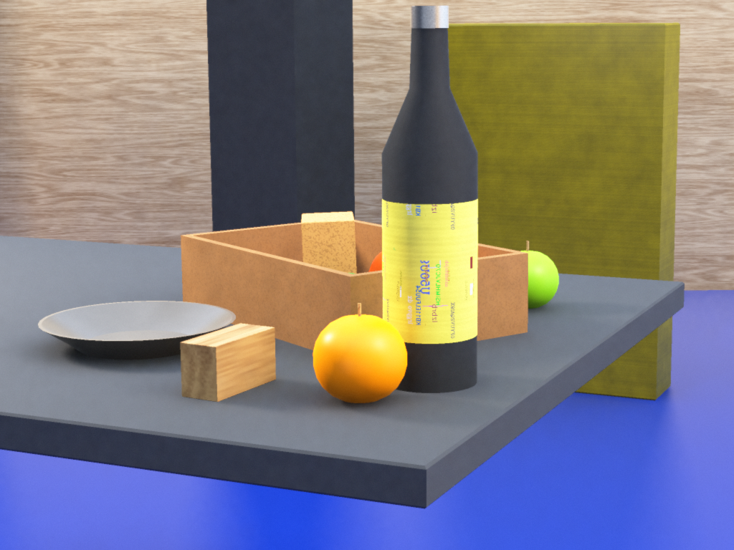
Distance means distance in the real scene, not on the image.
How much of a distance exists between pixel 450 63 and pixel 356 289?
245.3 cm

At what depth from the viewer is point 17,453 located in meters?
3.23

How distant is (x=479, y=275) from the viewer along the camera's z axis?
1.37 m

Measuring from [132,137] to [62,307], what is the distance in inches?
132.27

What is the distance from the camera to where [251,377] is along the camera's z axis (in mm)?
1214

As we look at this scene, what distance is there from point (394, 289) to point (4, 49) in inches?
151.52

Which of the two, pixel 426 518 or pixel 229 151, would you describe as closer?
pixel 426 518

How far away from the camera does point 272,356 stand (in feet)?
4.06

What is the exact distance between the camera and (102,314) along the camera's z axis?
1.43 meters

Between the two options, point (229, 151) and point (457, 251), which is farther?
point (229, 151)

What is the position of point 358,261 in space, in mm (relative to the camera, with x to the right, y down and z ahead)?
(-9, -15, 1615)

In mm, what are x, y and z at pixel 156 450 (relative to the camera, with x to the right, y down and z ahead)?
(-152, 127, 1097)

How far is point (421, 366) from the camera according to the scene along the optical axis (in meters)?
1.19

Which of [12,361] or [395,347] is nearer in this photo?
[395,347]

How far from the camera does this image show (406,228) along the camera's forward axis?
1.18 m

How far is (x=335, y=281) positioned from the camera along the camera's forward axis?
4.294ft

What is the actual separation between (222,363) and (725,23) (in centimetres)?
395.6
